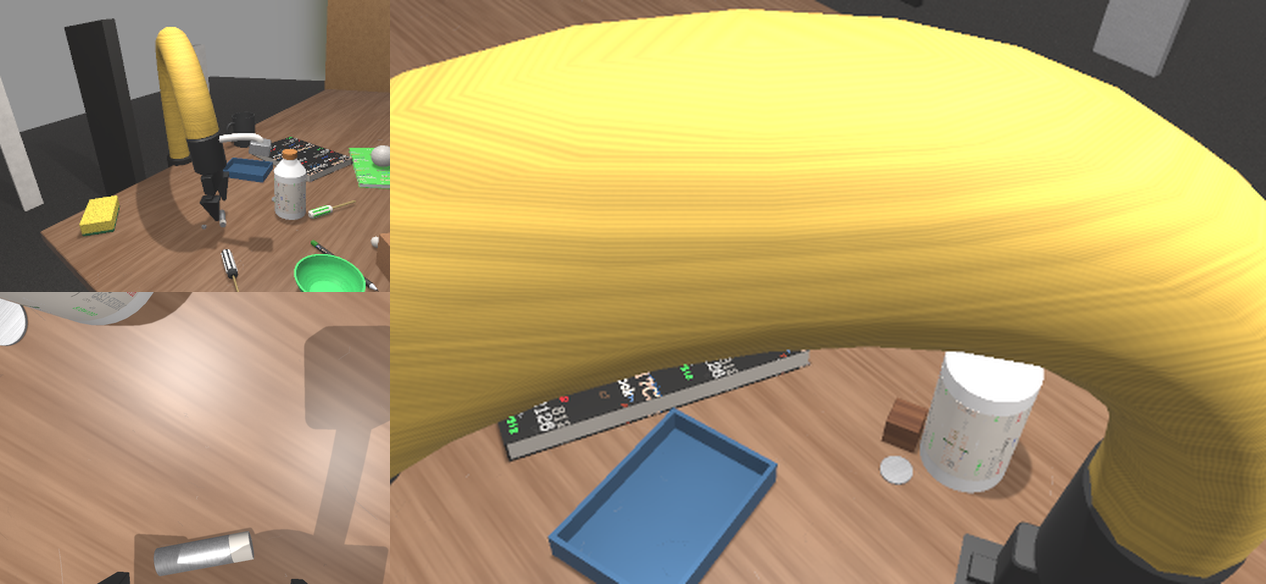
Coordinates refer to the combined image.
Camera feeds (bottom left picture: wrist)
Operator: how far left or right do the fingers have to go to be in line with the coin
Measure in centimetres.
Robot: left: 10.3 cm
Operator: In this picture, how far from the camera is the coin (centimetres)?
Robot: ~17.3 cm
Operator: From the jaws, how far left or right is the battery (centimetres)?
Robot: left: 0.5 cm
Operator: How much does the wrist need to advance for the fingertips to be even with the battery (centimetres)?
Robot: ~2.0 cm
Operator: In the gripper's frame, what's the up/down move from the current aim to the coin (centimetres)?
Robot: up: 11.1 cm
